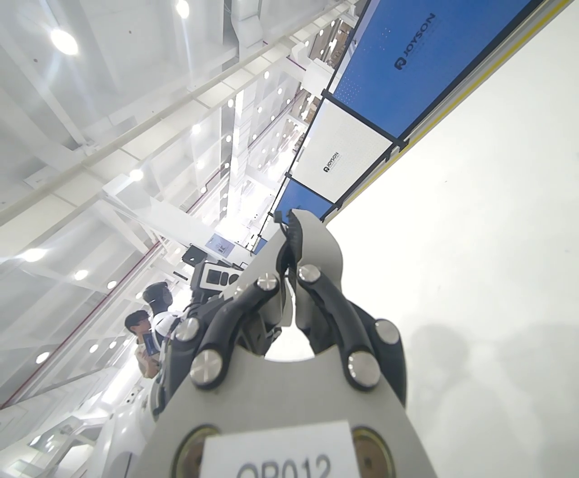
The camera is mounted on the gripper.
The point at 497,347 and the point at 90,136: which of them is farther from the lens? point at 90,136
How much distance lies between the point at 68,173 and the point at 194,199, point to point? I need it in feet. Leave out the unit. 12
How much extra depth does the point at 327,26 have over the point at 66,29? I need it in feet. Leave out the unit. 18
The point at 68,173 — depth? I need it in feet. Leave out the unit. 17
Is the point at 369,121 less than 5 ft from the camera? nope
